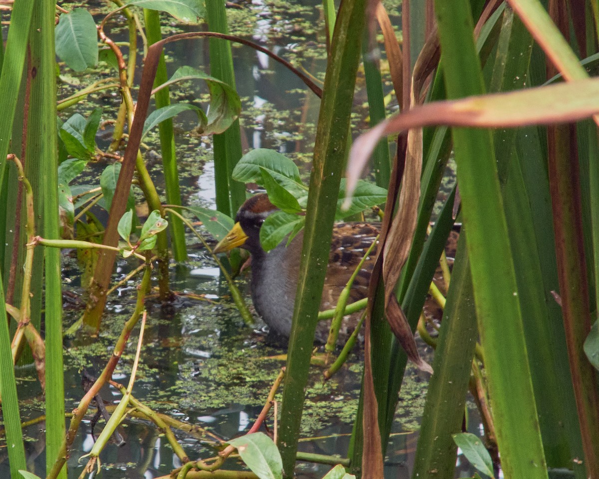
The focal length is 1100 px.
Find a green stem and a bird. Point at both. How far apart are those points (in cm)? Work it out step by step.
Green stem: pixel (167, 137), depth ~ 88.6 cm
Bird: pixel (287, 267), depth ~ 92.7 cm
Gap across the image ~ 14.3 cm
Depth gap = 92.7 - 88.6 = 4.1 cm
Total distance = sqrt(gap across the image**2 + depth gap**2) = sqrt(14.3**2 + 4.1**2) = 14.9 cm
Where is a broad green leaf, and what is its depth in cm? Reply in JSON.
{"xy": [218, 99], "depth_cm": 77.8}
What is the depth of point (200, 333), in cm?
85.1
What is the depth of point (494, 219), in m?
0.432
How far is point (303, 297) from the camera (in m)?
0.546
